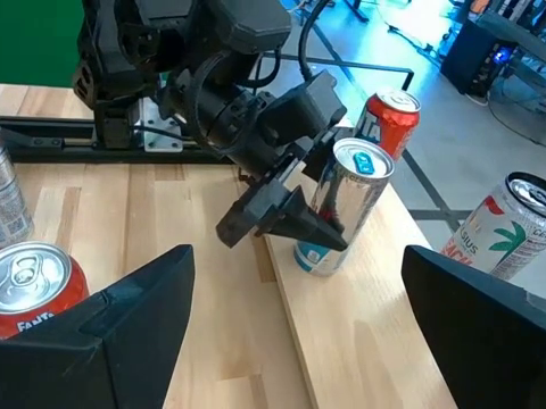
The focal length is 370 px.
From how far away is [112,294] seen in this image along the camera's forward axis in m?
0.074

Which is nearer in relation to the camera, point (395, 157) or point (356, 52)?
point (395, 157)

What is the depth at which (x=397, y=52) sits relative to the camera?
11.461 feet

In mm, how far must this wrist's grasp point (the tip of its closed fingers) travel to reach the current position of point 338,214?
210

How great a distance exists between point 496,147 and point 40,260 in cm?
288.6

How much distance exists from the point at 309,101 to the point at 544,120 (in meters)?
3.348

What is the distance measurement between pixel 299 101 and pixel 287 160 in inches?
2.50

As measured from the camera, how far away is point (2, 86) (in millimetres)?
559

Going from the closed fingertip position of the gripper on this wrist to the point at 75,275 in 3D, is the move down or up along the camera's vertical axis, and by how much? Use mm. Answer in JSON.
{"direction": "down", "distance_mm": 30}

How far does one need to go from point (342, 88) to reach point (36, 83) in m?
1.990

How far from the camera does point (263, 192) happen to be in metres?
0.277

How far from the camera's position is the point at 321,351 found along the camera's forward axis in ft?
1.046

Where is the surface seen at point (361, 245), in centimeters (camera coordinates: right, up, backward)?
(9.9, -4.6, -41.6)

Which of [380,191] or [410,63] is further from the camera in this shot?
[410,63]

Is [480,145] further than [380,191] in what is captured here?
Yes

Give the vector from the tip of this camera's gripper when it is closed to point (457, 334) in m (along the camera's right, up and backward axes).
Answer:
(0.031, -0.012, 0.028)

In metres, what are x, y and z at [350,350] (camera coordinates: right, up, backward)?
(0.068, -0.128, -0.325)

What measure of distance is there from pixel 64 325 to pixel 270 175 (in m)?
0.248

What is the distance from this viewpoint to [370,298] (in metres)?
0.368

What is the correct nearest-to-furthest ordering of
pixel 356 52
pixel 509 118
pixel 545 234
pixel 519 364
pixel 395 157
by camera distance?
pixel 519 364 → pixel 545 234 → pixel 395 157 → pixel 509 118 → pixel 356 52

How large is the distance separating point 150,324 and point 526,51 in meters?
3.498

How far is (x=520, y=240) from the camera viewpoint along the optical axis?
27.1 centimetres

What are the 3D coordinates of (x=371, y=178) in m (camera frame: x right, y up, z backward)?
(0.077, 0.020, -0.287)

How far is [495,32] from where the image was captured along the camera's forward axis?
9.190ft

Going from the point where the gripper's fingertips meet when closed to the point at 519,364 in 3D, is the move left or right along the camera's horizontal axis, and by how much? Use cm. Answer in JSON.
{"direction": "right", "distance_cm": 3.3}

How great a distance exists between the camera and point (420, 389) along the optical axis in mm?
312

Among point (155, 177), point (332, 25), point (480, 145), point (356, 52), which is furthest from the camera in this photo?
point (332, 25)
